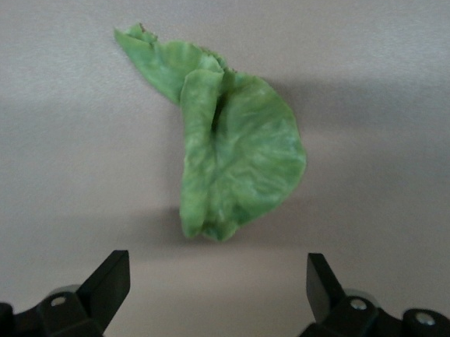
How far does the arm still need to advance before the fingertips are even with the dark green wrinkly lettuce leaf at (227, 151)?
36 mm

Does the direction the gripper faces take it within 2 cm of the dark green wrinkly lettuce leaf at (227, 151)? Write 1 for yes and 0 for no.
0

